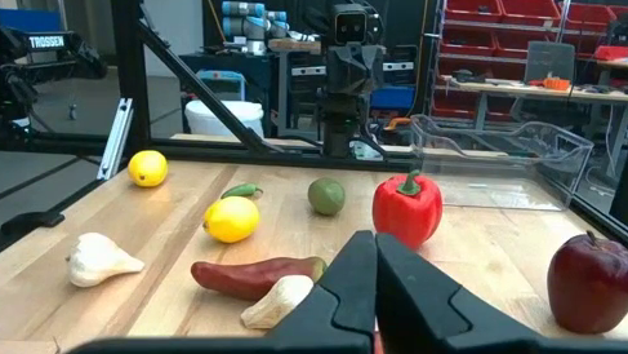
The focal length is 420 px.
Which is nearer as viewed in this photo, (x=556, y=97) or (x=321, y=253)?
(x=321, y=253)

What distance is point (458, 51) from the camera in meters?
3.914

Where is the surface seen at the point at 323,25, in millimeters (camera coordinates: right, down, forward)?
(14, -225, 624)

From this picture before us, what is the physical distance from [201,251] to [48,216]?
0.696 ft

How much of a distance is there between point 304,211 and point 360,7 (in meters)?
0.291

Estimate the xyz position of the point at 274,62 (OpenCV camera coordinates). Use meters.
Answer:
(-0.275, -0.801, 2.970)

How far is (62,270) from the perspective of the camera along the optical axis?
16.83 inches

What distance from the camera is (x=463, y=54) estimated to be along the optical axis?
383.1 centimetres

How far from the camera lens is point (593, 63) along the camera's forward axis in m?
3.454

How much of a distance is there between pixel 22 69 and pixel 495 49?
387.7 cm

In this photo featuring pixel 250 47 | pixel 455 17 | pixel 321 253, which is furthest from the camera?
pixel 455 17

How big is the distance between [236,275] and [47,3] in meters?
4.457

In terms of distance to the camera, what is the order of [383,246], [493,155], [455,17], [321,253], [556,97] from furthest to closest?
[455,17], [556,97], [493,155], [321,253], [383,246]

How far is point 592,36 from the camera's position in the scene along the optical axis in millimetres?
3655

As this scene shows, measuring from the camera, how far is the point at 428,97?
392.6 cm

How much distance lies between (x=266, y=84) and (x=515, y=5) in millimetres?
2547

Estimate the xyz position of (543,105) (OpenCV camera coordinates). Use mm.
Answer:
(1936, -603, 3414)

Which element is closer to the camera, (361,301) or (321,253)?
(361,301)

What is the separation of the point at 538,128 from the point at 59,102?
499.9 cm

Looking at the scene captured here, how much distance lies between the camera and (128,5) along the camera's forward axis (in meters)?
0.696

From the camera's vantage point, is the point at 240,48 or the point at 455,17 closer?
the point at 240,48

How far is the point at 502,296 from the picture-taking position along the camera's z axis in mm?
408

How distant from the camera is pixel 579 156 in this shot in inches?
23.50
